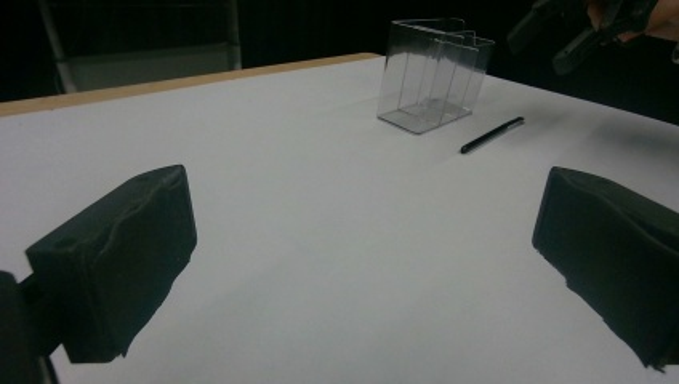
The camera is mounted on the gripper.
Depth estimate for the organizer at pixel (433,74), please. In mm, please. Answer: 346 millimetres
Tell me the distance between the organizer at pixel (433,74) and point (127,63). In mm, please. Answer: 1628 millimetres
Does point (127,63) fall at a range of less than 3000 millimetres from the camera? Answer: Yes
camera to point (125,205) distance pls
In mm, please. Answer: 63 millimetres
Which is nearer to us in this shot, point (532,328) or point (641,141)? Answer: Point (532,328)
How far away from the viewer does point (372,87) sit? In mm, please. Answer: 494 millimetres
